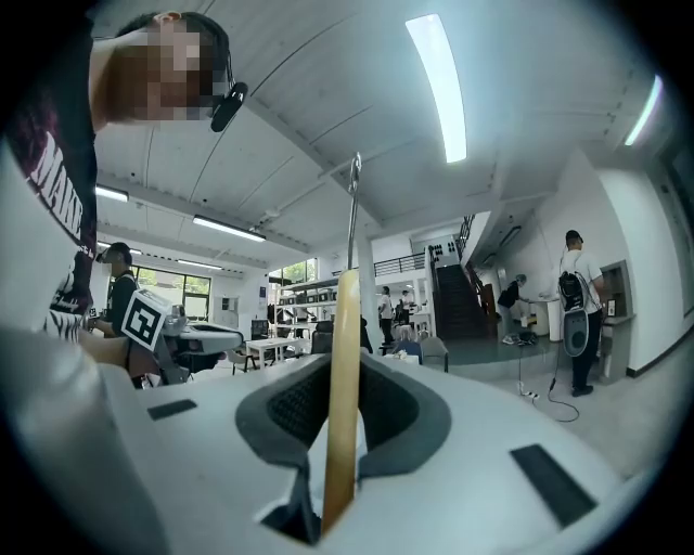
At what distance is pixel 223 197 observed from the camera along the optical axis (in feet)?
6.120

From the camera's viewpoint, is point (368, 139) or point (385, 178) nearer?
point (368, 139)

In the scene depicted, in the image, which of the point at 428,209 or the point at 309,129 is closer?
the point at 309,129

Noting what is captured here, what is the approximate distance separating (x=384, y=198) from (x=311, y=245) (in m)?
2.081

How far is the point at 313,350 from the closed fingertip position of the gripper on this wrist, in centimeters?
258.0

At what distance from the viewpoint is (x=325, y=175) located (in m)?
1.502

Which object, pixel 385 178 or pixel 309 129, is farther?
pixel 385 178

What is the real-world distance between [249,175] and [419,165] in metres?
2.003

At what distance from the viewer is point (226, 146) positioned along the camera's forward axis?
1.153 metres

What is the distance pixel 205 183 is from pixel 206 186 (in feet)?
0.201

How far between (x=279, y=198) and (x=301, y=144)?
3.379 ft

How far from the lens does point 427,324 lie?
3769 mm

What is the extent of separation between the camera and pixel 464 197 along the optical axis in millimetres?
2131

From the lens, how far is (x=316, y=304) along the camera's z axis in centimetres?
291.8

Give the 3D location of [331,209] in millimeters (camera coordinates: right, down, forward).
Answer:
(-252, -1041, 2498)

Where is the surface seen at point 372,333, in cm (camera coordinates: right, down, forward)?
(42.8, 98.5, 264.9)

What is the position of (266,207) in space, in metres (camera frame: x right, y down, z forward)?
(-1.241, -1.036, 2.260)

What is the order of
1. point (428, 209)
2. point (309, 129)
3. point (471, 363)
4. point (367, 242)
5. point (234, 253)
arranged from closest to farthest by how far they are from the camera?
point (309, 129)
point (471, 363)
point (428, 209)
point (367, 242)
point (234, 253)

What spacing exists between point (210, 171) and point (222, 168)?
17.3 centimetres

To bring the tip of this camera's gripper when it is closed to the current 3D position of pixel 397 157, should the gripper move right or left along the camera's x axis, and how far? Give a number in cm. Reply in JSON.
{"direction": "right", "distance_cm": 56.4}

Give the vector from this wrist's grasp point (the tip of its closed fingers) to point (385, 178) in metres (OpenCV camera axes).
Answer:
(0.491, -1.274, 1.756)

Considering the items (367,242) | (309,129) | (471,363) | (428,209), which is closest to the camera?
(309,129)

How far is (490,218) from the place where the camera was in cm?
222.0

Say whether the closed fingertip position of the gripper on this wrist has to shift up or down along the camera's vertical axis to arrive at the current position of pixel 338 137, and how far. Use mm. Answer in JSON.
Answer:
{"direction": "up", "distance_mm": 1368}

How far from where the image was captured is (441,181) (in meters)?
1.854

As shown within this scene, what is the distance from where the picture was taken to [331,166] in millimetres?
1622

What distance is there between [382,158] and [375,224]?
1205 mm
